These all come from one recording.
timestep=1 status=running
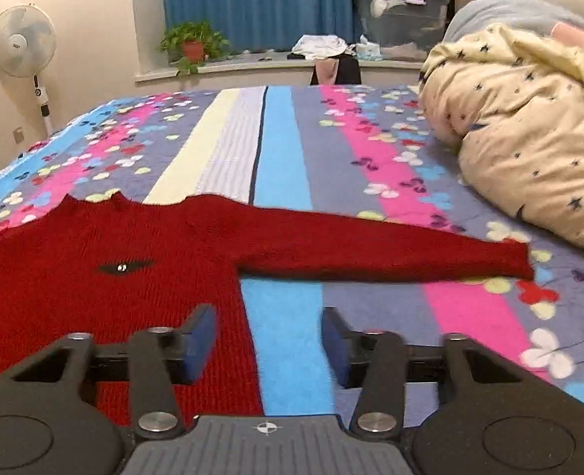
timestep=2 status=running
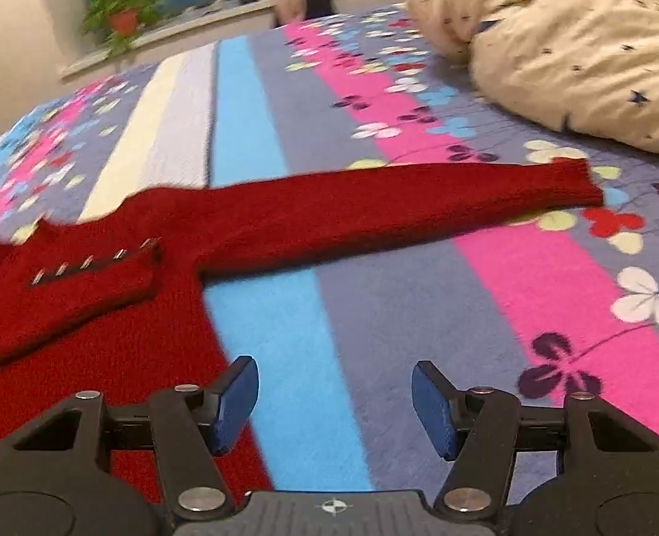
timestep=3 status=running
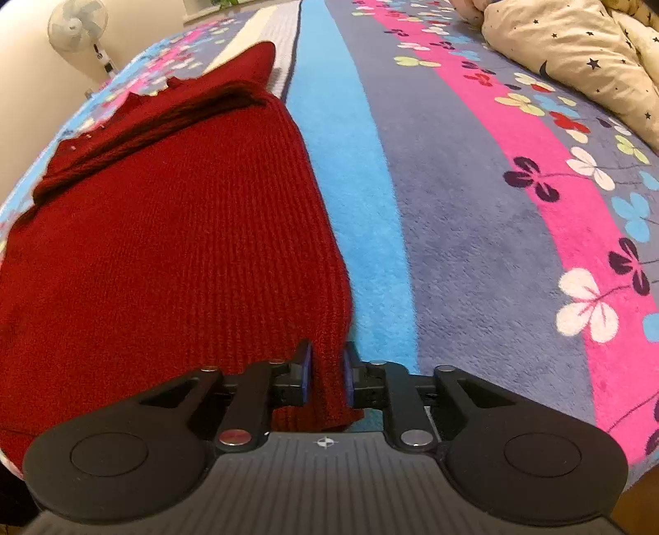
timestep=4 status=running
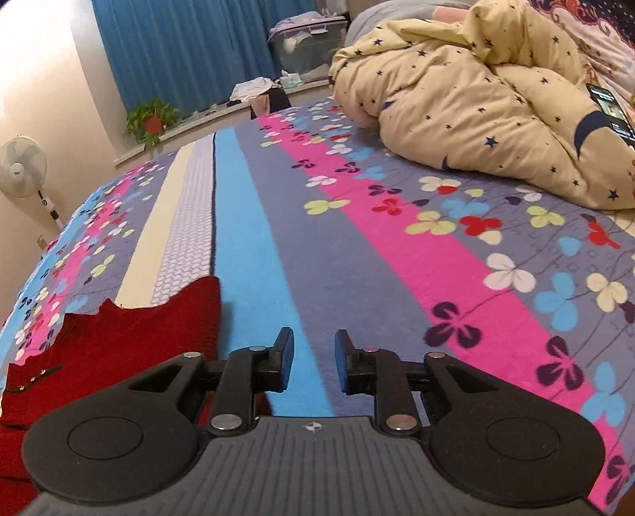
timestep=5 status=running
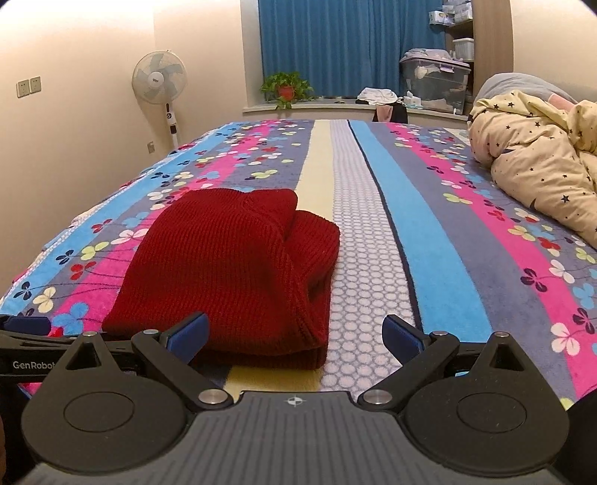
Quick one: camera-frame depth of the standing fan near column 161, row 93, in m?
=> 1.72
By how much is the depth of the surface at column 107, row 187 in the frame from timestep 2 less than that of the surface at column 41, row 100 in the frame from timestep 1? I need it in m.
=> 1.09
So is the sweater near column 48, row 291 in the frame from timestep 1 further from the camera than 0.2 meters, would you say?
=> yes
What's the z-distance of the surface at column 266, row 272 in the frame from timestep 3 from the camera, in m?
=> 0.18
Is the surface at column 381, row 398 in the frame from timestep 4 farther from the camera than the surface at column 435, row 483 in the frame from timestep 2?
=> no
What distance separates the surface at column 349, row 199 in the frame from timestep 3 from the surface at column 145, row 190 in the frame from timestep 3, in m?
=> 0.21
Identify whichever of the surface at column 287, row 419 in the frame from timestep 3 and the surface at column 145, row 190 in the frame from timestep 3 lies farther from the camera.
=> surface at column 145, row 190 in the frame from timestep 3
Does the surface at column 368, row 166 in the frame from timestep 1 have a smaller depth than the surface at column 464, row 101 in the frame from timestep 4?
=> no
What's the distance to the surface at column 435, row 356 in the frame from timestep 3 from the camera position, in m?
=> 0.17
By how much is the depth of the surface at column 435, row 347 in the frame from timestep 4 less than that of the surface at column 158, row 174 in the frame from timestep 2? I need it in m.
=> 0.37
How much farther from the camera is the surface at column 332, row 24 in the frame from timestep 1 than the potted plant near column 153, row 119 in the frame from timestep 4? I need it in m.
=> 0.55
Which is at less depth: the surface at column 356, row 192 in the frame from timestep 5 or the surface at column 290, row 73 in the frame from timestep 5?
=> surface at column 356, row 192 in the frame from timestep 5
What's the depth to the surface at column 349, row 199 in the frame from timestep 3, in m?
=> 0.24
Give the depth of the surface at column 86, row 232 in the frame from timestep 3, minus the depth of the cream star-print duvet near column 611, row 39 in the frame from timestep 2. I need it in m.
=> -0.16
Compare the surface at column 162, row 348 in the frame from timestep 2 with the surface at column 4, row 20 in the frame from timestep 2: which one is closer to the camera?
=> surface at column 162, row 348 in the frame from timestep 2
